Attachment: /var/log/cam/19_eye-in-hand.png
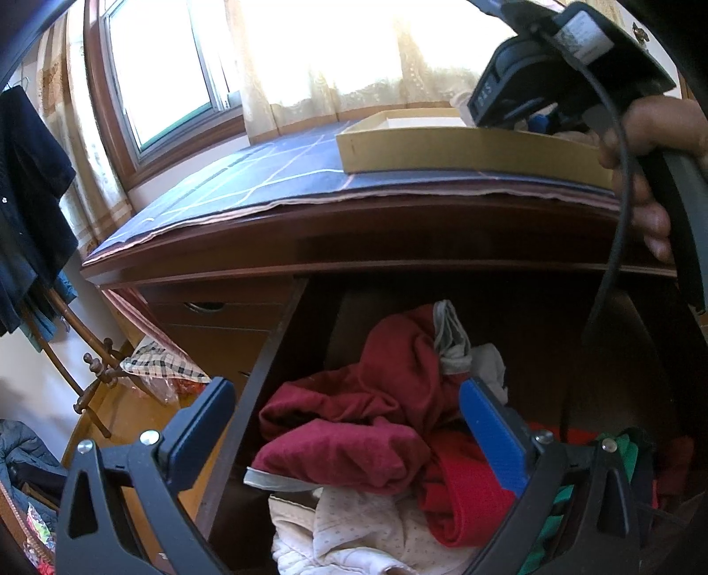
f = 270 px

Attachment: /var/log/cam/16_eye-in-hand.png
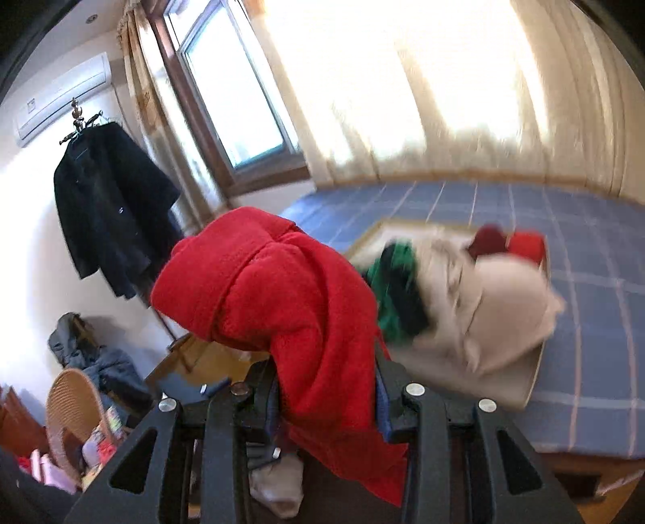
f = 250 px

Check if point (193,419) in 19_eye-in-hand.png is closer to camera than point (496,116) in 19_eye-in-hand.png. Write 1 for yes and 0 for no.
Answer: 1
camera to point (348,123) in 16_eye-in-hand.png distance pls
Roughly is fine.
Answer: 61cm
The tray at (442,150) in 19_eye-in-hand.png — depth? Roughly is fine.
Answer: 15cm
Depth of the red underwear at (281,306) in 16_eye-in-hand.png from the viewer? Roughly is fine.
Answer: 8cm
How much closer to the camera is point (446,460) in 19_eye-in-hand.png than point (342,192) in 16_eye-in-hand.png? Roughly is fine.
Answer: 63cm
